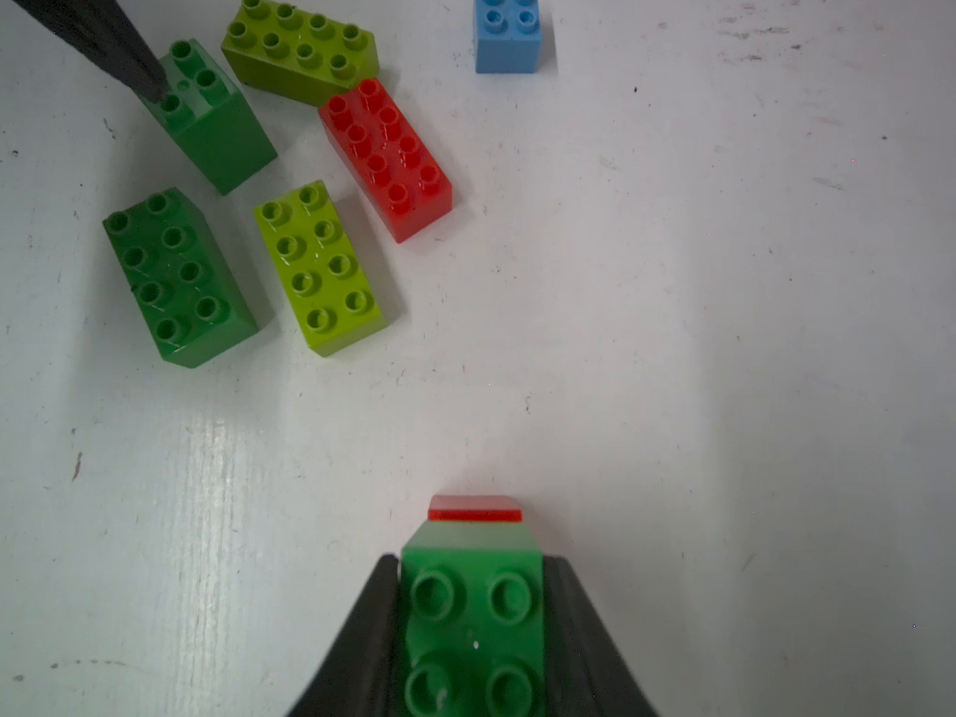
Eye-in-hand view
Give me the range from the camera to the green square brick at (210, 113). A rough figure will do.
About 16 cm.

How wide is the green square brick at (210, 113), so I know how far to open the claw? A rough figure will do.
I'd say 3 cm.

